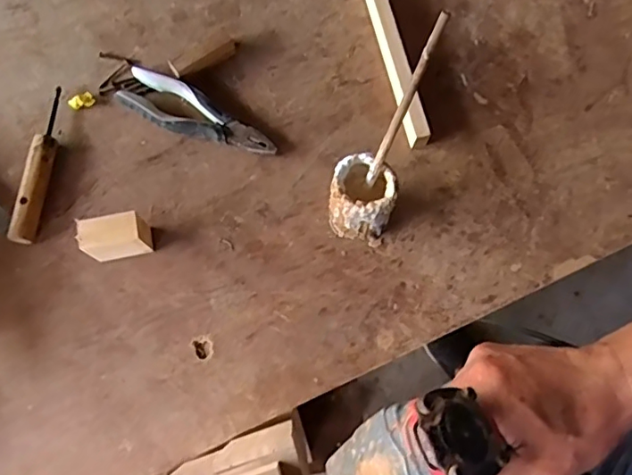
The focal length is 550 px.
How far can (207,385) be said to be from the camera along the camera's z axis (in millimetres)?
561

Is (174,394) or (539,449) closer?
(539,449)

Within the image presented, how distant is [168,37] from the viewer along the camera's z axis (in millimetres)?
667

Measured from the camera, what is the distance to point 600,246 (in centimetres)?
60.6

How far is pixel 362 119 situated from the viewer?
0.65m

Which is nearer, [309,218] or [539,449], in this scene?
[539,449]

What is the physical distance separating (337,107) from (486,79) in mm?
181

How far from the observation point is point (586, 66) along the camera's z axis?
655 mm

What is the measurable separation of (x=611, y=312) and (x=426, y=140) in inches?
34.65

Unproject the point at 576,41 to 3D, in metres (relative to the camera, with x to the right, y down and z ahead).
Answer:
(0.312, -0.235, 0.659)

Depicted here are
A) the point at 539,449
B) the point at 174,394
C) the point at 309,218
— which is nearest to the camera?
the point at 539,449

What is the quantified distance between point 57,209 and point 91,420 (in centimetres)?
23.3

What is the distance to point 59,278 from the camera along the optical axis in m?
0.60

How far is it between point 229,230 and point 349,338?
0.584 feet

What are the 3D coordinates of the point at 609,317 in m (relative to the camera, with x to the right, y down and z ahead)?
(0.666, 0.182, 1.250)

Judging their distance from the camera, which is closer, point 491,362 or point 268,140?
point 491,362

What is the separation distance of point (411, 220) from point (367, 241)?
5.7 centimetres

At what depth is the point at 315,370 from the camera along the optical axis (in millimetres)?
572

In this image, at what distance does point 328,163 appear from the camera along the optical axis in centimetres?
63.6

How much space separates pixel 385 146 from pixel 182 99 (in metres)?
0.27

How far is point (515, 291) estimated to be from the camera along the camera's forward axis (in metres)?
0.60

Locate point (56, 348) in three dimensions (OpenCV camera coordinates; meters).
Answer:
(-0.273, 0.117, 0.573)

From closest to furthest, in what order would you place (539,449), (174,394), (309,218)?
(539,449)
(174,394)
(309,218)
